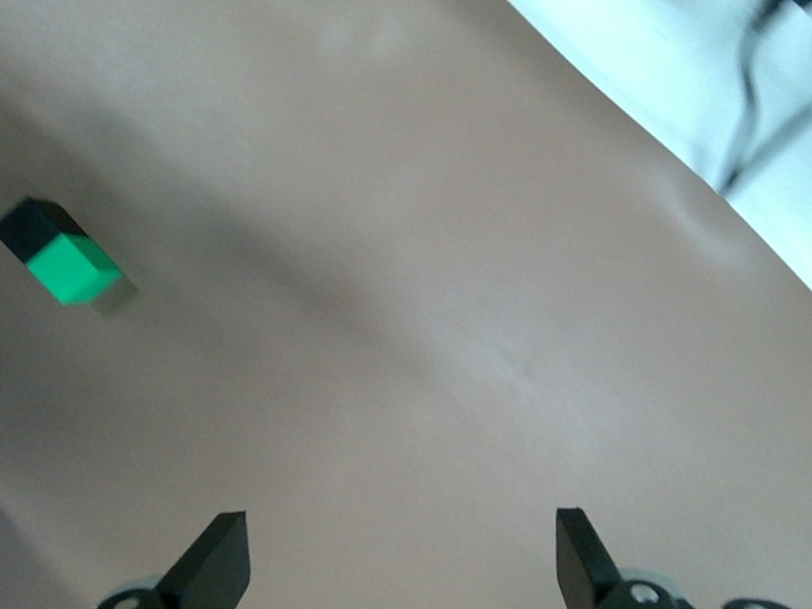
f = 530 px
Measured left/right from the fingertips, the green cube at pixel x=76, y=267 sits 0.236 m to the left.
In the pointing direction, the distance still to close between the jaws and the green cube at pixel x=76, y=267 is 0.207 m.
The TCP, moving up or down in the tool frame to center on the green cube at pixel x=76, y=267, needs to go 0.078 m up.
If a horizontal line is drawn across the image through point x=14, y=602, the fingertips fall above it.
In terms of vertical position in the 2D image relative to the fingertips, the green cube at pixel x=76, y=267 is further up.
